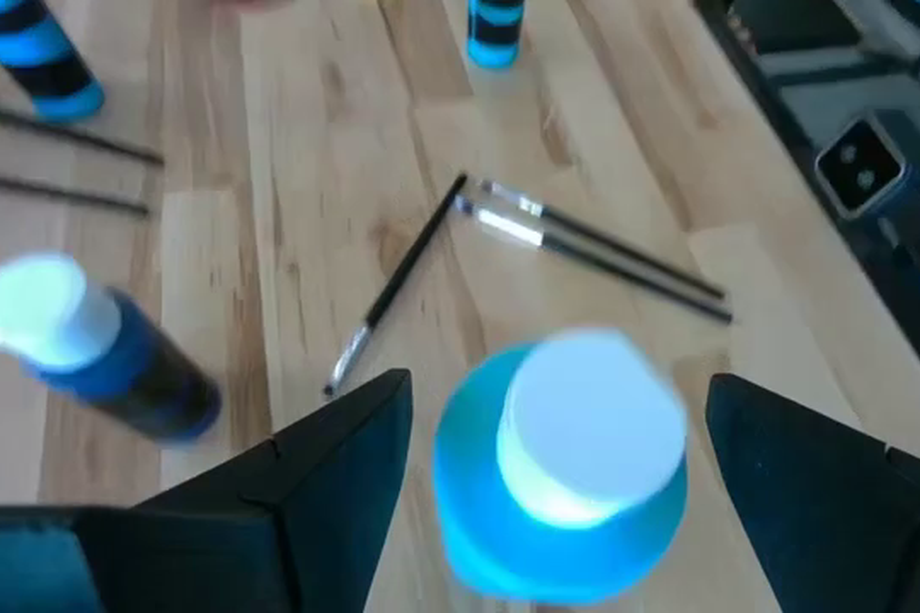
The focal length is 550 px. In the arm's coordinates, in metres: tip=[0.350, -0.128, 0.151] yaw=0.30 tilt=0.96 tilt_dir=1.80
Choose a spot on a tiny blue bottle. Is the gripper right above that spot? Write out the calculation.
Tiny blue bottle: at (87, 343)
Going straight down, the gripper lands at: (563, 407)
Gap right in the picture ≈ -0.129 m
Gap up in the picture ≈ 0.035 m
Picture right, in the arm's axes = (cos(yaw), sin(yaw)) = (cos(0.30), sin(0.30)) = (0.955, 0.296)
Picture up, in the arm's axes = (-sin(yaw), cos(yaw)) = (-0.296, 0.955)
Move = gap right * picture right + gap up * picture up = -0.129 * (0.955, 0.296) + 0.035 * (-0.296, 0.955) = (-0.134, -0.005) m
New position = tip + move = (0.350, -0.128) + (-0.134, -0.005) = (0.216, -0.133) m
Distance to move = sqrt((-0.134)^2 + (-0.005)^2) = 0.134 m
Lined up (within 0.02 m)? 0.134 >= 0.02, so no
